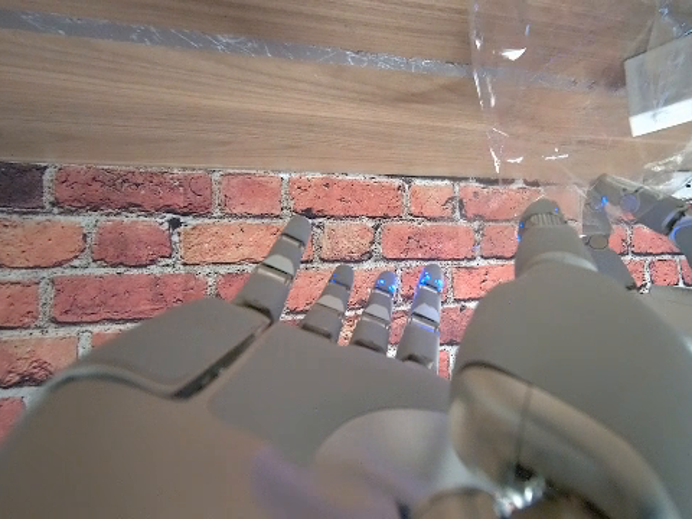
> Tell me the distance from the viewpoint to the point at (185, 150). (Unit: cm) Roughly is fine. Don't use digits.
forty-five centimetres
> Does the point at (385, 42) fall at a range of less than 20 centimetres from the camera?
no
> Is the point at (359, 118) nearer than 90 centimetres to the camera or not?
yes
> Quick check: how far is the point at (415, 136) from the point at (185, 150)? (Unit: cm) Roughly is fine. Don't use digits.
thirty centimetres
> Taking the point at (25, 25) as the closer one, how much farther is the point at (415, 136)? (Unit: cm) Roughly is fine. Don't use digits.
fifteen centimetres
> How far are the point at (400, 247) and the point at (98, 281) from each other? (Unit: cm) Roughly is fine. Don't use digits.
forty-three centimetres
